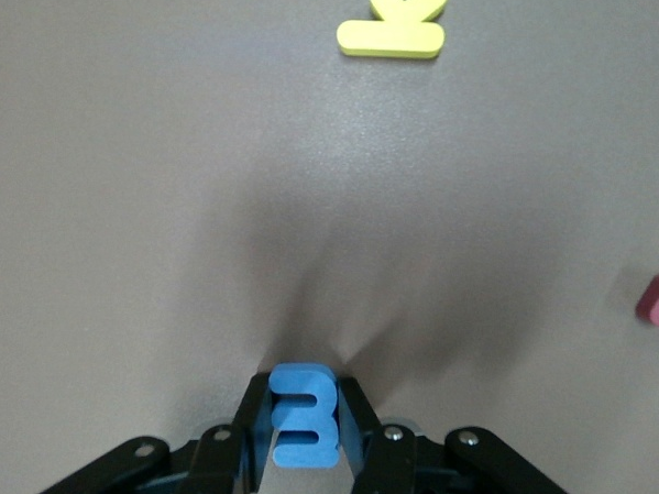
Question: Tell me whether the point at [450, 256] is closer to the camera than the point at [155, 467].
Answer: No

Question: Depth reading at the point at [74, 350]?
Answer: Roughly 15.9 centimetres.

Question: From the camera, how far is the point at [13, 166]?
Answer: Somewhere near 15.2 centimetres.

